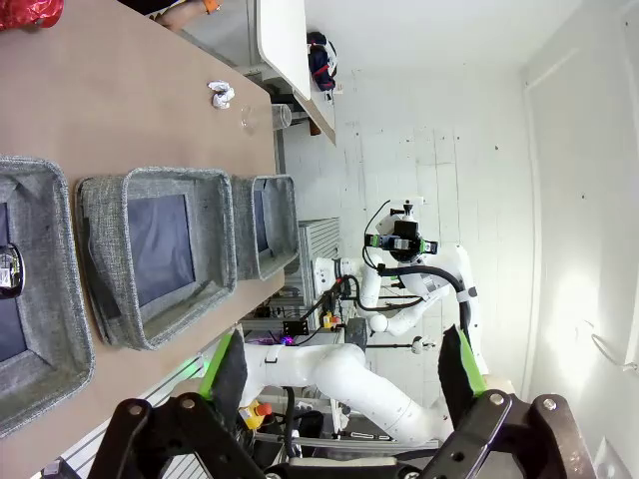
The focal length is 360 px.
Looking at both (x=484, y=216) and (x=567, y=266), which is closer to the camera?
(x=567, y=266)

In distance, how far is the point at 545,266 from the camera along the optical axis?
3.025m

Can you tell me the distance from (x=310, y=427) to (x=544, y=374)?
238.9 centimetres

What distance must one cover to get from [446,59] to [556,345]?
9.285ft

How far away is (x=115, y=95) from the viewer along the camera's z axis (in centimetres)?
43.0

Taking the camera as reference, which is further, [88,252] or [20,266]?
[88,252]

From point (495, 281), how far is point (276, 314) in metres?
2.284

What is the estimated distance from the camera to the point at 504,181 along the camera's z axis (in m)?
3.228

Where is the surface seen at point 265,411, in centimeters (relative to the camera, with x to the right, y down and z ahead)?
(-17.3, 49.8, 99.9)

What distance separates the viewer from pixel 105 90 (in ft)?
1.344

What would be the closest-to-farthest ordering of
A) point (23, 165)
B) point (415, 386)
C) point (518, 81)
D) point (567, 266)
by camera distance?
point (23, 165) < point (567, 266) < point (518, 81) < point (415, 386)

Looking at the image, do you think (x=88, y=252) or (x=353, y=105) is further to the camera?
(x=353, y=105)

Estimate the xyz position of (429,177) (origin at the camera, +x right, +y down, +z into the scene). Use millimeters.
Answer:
(1052, -668, 3430)

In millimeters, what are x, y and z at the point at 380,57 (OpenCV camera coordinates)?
(545, -1765, 3076)

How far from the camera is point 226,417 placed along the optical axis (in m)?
0.105

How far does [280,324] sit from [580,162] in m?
2.436

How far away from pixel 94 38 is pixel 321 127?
2.052 m

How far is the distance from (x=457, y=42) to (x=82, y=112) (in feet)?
10.087

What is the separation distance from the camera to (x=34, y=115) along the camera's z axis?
29.7 cm

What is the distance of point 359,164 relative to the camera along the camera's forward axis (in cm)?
356.7

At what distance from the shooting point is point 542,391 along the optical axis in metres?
2.936

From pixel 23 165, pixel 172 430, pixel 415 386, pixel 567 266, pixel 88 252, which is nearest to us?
pixel 172 430

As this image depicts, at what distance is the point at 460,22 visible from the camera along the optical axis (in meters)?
2.252
